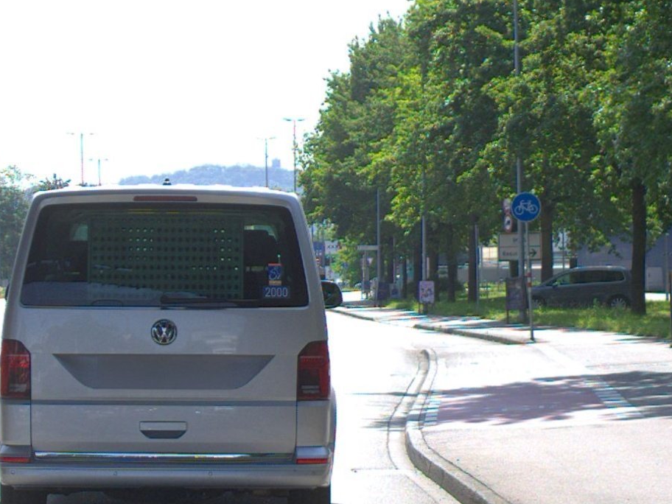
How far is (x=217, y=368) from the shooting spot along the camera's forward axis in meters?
12.8

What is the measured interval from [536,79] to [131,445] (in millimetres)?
55849

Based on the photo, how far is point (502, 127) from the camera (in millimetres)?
73863

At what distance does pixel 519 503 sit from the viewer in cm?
1521

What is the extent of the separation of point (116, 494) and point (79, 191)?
5.08 feet

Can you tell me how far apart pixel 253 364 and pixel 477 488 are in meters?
4.04

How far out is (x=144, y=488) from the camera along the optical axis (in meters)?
12.6

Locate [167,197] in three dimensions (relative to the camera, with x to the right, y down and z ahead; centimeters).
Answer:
(-86, -28, 1282)

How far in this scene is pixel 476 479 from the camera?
1719cm

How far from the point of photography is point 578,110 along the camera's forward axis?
6428 centimetres

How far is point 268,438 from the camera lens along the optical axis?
12754 mm

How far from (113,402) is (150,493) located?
50 cm

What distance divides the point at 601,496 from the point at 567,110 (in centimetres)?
4958

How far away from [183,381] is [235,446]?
42cm

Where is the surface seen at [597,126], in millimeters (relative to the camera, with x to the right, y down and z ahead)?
(6726, -3220, 65534)

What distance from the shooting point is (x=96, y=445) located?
1270 cm

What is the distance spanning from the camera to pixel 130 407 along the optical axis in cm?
1274

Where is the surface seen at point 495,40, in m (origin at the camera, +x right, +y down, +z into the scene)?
(4.60, -6.06, 73.11)
